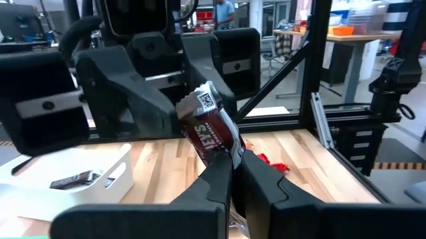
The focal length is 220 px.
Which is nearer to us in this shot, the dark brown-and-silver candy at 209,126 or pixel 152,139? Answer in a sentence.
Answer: For the dark brown-and-silver candy at 209,126 versus pixel 152,139, closer to the camera is the dark brown-and-silver candy at 209,126.
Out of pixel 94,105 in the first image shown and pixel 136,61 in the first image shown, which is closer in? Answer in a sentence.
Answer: Between pixel 94,105 in the first image shown and pixel 136,61 in the first image shown, the one more in the foreground is pixel 94,105 in the first image shown.
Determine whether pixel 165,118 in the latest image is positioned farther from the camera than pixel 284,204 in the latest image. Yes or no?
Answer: Yes
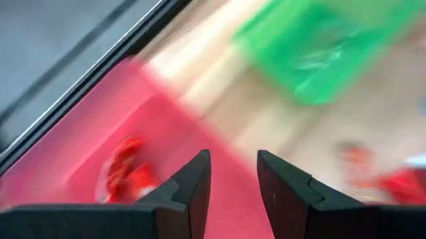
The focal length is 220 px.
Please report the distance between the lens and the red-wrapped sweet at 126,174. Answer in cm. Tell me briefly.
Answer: The red-wrapped sweet at 126,174 sits 24.7cm from the camera.
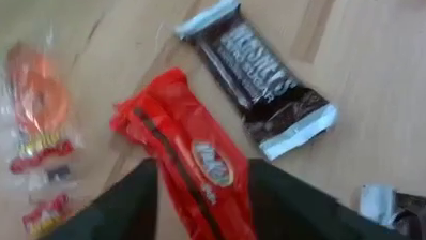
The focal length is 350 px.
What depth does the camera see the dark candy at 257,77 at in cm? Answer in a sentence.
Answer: From the lens, the dark candy at 257,77 is about 14.1cm away.
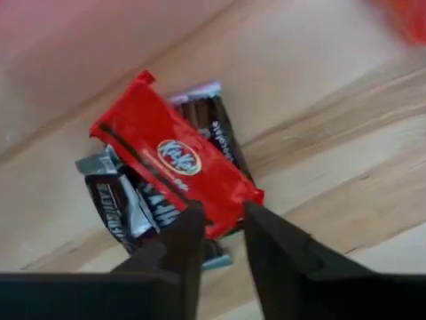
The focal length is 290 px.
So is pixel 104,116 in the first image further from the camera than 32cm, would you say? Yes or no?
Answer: No
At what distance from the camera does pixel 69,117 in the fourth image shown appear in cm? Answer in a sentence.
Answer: In camera coordinates, pixel 69,117 in the fourth image shown has a depth of 13.4cm.
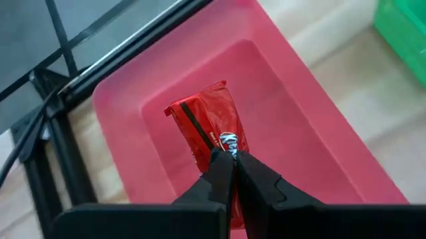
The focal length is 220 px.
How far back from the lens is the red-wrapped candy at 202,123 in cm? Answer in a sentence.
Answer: Seen from the camera, the red-wrapped candy at 202,123 lies at a depth of 10.9cm.
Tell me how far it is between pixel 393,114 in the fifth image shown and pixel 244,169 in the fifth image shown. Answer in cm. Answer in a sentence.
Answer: The distance from pixel 393,114 in the fifth image shown to pixel 244,169 in the fifth image shown is 20.0cm.
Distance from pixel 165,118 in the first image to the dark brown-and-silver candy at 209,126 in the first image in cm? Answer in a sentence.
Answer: The actual distance between the dark brown-and-silver candy at 209,126 in the first image and pixel 165,118 in the first image is close to 2.0cm.
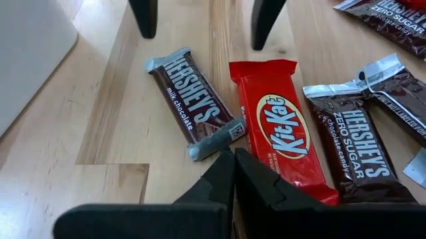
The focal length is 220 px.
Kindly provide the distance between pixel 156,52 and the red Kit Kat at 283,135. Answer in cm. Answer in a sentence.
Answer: The red Kit Kat at 283,135 lies at a distance from pixel 156,52 of about 9.8cm.
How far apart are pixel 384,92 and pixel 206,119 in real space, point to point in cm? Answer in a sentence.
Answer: In the real scene, pixel 384,92 and pixel 206,119 are separated by 9.2cm, point to point.
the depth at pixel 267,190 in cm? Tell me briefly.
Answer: The estimated depth of pixel 267,190 from the camera is 6.6cm.
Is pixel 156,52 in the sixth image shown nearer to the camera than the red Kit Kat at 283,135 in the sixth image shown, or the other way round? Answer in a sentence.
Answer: Weighing the red Kit Kat at 283,135 in the sixth image shown against pixel 156,52 in the sixth image shown for camera distance, the nearer is the red Kit Kat at 283,135 in the sixth image shown.
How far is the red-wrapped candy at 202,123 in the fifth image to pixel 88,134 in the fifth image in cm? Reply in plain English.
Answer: Straight-line distance, the red-wrapped candy at 202,123 in the fifth image to pixel 88,134 in the fifth image: 25.4cm.
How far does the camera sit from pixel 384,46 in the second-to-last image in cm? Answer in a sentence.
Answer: Pixel 384,46 in the second-to-last image lies at roughly 21.4cm from the camera.
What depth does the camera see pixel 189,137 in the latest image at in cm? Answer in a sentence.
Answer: Pixel 189,137 in the latest image appears at a camera distance of 11.1cm.
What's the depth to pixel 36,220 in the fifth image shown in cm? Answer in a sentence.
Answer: Pixel 36,220 in the fifth image shown sits 28.9cm from the camera.
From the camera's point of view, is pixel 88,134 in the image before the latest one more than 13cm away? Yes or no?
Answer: Yes
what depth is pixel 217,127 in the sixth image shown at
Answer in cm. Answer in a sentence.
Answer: Pixel 217,127 in the sixth image shown is at a depth of 11.0cm.
